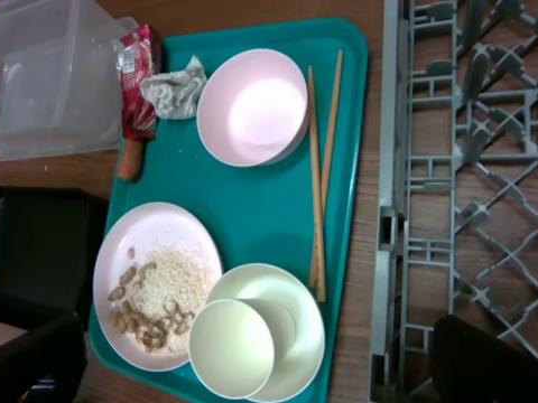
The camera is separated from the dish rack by 27.9 centimeters.
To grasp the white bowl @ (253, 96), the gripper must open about 11.3 centimeters.
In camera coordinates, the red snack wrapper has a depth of 44.1 centimeters.
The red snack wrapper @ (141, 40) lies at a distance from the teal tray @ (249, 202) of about 24.1 centimeters.
